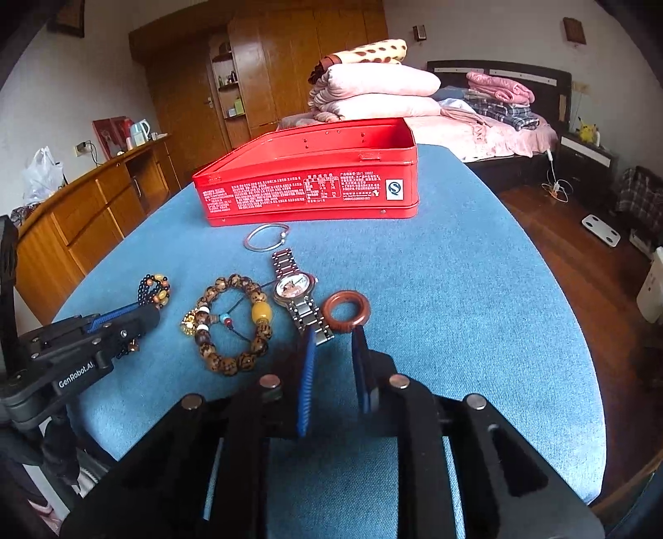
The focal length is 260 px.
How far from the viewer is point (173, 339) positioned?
160 mm

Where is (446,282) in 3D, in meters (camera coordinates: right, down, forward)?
(0.078, 0.007, 0.163)

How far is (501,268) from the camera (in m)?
0.164

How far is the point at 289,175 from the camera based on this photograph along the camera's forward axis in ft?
0.750

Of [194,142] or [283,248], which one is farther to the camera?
[194,142]

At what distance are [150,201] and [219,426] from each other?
6.492 ft

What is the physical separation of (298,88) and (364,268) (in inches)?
143.94

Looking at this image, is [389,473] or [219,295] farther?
[219,295]

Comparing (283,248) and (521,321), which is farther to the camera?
(283,248)

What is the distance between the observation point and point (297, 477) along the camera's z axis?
86 mm

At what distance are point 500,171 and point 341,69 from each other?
42.94 inches

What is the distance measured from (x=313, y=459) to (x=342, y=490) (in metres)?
0.020

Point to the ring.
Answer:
[346, 310]

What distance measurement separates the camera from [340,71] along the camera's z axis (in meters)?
0.913

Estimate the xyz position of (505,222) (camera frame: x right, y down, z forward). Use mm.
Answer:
(174, -50, 210)

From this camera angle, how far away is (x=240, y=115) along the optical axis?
2888mm

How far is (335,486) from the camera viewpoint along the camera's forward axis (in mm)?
82

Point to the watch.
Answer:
(292, 286)

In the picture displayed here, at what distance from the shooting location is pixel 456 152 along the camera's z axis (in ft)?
3.475
